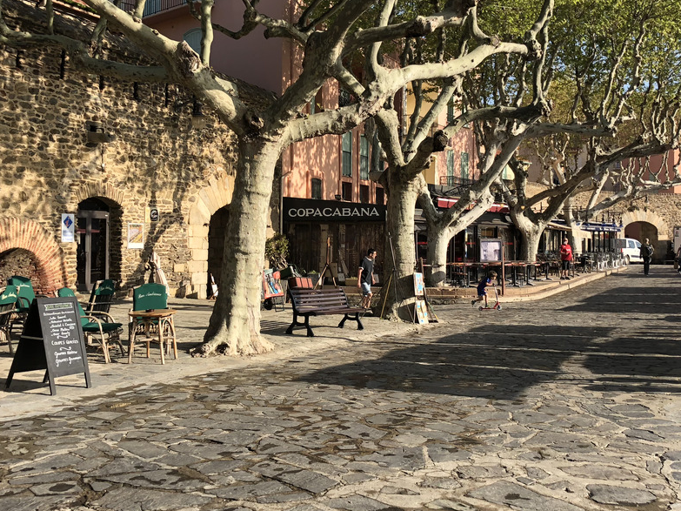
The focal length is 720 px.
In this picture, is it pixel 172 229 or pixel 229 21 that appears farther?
pixel 229 21

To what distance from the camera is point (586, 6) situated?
68.2 ft

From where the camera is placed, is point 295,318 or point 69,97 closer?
point 295,318

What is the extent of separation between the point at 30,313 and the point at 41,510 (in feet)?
12.8

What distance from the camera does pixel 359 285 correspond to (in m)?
19.9

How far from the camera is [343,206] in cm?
2203

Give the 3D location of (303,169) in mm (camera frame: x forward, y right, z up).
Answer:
(24221, -1266, 2903)

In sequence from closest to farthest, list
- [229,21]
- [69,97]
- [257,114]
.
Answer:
[257,114] → [69,97] → [229,21]

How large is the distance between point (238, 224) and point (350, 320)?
200 inches

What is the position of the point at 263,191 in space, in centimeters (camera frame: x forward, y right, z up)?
(1021, -109, 90)

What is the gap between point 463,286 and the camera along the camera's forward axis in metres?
23.7

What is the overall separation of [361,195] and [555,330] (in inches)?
616

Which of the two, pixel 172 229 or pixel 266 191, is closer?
pixel 266 191

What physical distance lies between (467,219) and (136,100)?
9.71 meters

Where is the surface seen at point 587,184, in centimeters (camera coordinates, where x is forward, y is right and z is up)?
(4848, 1618, 472)

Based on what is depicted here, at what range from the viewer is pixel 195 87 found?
943cm

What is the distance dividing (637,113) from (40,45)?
97.8ft

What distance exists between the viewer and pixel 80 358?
7552 millimetres

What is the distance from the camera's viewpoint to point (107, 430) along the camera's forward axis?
576 centimetres

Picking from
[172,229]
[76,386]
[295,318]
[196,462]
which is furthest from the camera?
[172,229]

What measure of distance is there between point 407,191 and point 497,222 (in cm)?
1450

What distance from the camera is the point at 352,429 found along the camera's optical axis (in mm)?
5890

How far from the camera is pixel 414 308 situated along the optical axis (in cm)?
1447
